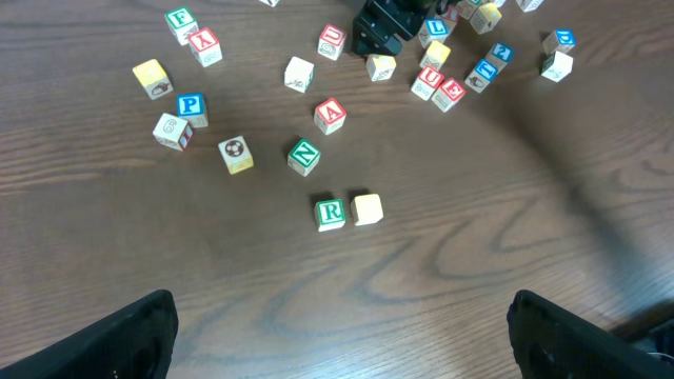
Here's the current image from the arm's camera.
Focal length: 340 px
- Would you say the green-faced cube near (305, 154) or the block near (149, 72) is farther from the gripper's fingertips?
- The block
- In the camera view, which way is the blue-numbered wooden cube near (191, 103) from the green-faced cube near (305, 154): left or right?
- Left
